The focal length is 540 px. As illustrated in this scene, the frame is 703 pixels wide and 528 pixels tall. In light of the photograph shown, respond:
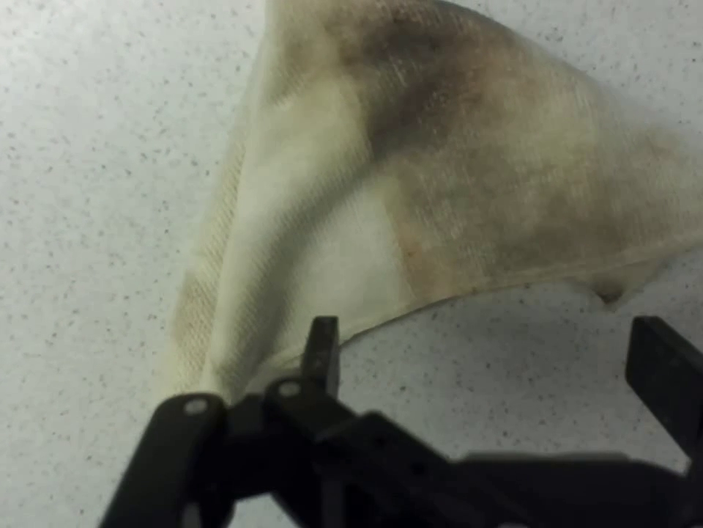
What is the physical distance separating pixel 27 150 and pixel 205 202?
0.233 feet

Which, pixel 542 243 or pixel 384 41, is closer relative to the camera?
pixel 384 41

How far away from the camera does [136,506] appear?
8.5 cm

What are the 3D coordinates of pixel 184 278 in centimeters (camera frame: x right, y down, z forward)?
(-6.4, 0.6, 21.1)

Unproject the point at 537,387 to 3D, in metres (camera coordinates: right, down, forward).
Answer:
(0.082, 0.055, 0.234)

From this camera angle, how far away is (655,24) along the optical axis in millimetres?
193

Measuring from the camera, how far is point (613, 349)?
22.8 centimetres

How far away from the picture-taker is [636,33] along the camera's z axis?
194 millimetres

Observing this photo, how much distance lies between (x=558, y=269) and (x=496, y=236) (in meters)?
0.029

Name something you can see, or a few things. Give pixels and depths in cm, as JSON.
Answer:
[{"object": "towel", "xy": [492, 175], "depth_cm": 19.6}]

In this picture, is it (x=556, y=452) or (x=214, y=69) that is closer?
(x=214, y=69)

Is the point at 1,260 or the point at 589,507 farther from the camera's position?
the point at 1,260

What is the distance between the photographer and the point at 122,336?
0.748 feet

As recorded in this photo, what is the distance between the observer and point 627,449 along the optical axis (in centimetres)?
24.0

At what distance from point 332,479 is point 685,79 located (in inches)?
7.76

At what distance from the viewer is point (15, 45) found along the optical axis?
207 millimetres

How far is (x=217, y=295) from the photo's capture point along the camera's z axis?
0.194 metres

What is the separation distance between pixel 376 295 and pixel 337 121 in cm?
6.6
